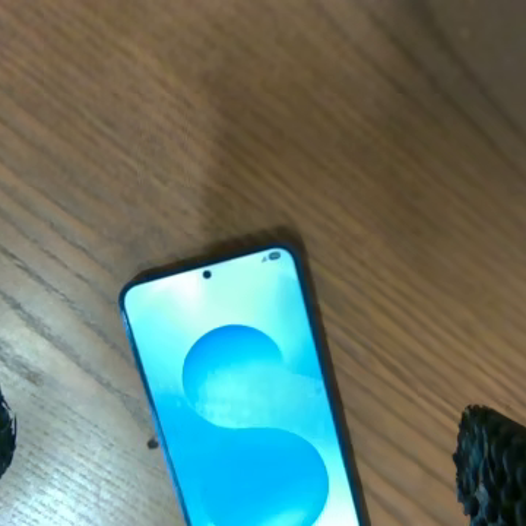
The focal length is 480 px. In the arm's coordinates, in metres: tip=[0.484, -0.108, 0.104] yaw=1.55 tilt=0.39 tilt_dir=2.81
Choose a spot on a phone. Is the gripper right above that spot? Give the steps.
Phone: at (225, 335)
Where the gripper would land: (201, 322)
Error right in the picture ≈ 0.010 m
Error up in the picture ≈ -0.005 m
Picture right, in the arm's axes = (cos(yaw), sin(yaw)) = (cos(1.55), sin(1.55)) = (0.021, 1.000)
Picture up, in the arm's axes = (-sin(yaw), cos(yaw)) = (-1.000, 0.021)
Move = error right * picture right + error up * picture up = 0.010 * (0.021, 1.000) + (-0.005) * (-1.000, 0.021) = (0.005, 0.010) m
Goal = tip + move = (0.484, -0.108) + (0.005, 0.010) = (0.489, -0.098) m
Length of the move = sqrt(0.005^2 + 0.010^2) = 0.011 m
Lined up (within 0.02 m)? 0.011 < 0.02, so yes
